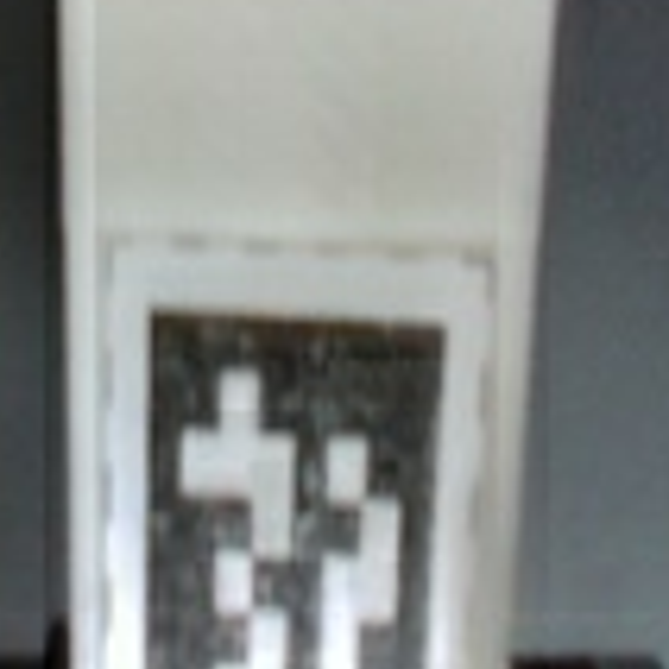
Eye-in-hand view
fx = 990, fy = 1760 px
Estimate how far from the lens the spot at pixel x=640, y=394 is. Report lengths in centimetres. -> Somewhere near 12.9 centimetres.
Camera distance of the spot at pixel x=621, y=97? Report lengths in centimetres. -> The depth is 12.1 centimetres.
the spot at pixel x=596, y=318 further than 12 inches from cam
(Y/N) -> N
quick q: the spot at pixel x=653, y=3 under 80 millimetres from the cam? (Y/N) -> N
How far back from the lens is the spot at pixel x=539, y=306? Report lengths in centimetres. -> It's about 12.5 centimetres away.
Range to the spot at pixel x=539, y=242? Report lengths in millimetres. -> The camera is 123 millimetres from the spot at pixel x=539, y=242.
